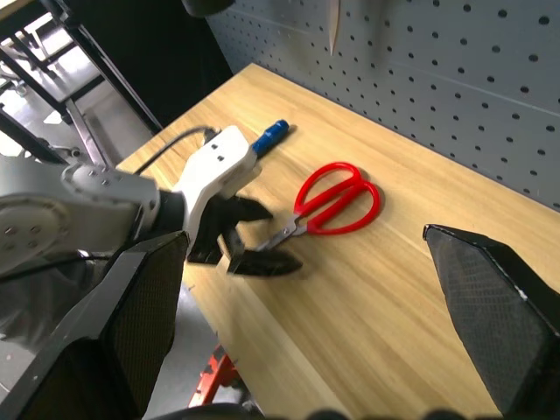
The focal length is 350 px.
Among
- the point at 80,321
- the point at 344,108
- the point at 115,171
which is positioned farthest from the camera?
the point at 344,108

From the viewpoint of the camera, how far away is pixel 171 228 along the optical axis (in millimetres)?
265

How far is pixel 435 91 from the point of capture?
303 millimetres

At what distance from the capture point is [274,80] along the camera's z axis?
1.782 feet

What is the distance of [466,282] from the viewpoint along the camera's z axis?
0.083 metres

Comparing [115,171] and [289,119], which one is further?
[289,119]

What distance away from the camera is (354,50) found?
35.3cm

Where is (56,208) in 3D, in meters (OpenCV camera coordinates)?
(-0.134, -0.001, 0.209)

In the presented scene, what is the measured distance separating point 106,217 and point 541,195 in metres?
0.345

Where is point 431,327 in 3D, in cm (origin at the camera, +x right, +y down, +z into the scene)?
(12.2, 9.1, 26.9)

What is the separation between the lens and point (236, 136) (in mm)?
272

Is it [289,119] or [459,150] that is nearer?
[459,150]

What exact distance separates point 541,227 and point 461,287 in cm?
26.5

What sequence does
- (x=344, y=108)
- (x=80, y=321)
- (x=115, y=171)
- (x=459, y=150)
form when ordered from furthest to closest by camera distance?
(x=344, y=108), (x=459, y=150), (x=115, y=171), (x=80, y=321)

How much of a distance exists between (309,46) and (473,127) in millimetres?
219

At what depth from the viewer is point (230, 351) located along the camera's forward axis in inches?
12.25

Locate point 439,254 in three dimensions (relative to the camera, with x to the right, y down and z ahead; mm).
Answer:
(47, 12, 98)

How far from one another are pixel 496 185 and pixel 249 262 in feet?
0.781

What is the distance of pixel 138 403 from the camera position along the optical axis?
70mm

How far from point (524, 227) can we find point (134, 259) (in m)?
0.321

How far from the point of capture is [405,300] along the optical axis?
0.286 meters

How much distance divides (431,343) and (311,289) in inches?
4.20

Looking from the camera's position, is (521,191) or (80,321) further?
(521,191)
